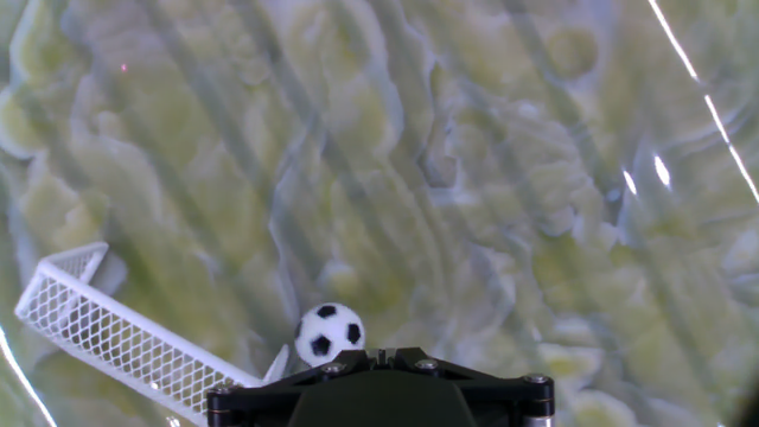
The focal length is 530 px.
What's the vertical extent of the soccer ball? 28 millimeters.
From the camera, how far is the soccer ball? 273 millimeters.
